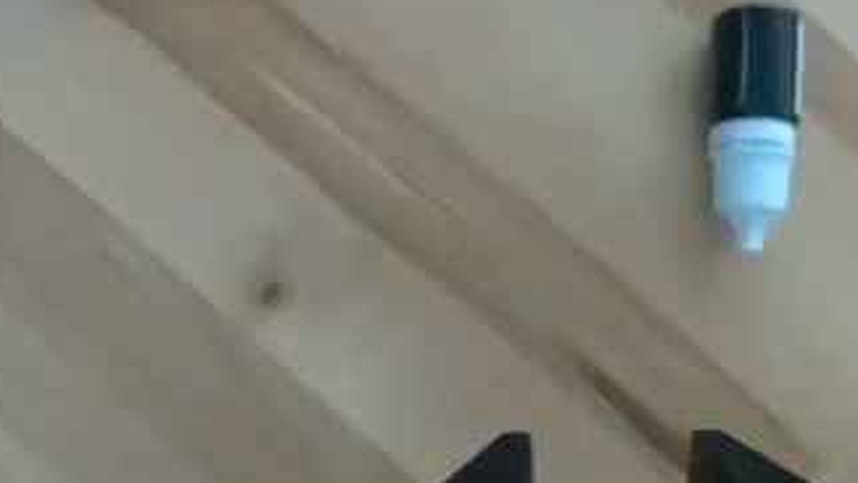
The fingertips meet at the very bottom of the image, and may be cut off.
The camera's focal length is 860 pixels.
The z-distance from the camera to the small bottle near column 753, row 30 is 16.9 centimetres.
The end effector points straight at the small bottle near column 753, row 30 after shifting 3.0 centimetres right and 5.2 centimetres up.
